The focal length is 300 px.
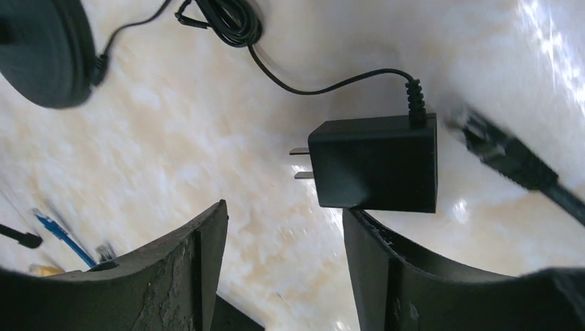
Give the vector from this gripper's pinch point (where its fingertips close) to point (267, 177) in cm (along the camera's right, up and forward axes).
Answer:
(-1.1, 1.5, 2.6)

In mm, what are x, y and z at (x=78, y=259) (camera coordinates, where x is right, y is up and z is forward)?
(-259, -111, 356)

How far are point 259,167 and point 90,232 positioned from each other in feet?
0.801

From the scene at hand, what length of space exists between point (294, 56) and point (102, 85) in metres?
0.150

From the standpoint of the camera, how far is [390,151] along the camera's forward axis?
112 millimetres

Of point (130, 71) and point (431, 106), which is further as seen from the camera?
point (130, 71)

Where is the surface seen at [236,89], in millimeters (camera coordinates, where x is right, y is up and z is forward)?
(-30, 42, 159)

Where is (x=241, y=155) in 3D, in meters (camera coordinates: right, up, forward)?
(-0.031, 0.007, 0.177)

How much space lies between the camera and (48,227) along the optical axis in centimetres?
31.6

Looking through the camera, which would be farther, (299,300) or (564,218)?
(299,300)

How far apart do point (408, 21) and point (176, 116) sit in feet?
0.460

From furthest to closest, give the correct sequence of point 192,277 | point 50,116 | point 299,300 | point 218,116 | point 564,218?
point 50,116 > point 299,300 > point 218,116 > point 564,218 > point 192,277

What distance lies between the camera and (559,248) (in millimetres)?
122

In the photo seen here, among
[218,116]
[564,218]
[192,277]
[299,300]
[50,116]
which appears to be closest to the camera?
[192,277]

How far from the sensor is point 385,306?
0.084 m

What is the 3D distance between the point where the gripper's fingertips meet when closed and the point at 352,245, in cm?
3.9

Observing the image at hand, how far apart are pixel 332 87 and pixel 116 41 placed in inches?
5.57

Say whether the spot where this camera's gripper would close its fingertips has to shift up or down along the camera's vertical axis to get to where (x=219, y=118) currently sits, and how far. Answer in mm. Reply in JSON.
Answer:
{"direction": "up", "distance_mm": 49}

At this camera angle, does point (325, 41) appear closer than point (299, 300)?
Yes

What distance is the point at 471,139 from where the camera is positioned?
11.8 centimetres

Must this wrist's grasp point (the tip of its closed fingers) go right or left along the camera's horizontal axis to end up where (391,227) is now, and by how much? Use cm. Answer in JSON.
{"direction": "right", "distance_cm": 5.5}

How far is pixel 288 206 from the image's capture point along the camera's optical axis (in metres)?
0.177

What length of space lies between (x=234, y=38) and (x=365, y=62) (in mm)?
62

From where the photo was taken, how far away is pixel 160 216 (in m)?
0.240

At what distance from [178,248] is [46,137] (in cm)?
27.0

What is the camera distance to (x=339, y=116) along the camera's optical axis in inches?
5.53

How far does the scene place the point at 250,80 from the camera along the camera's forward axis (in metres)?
0.153
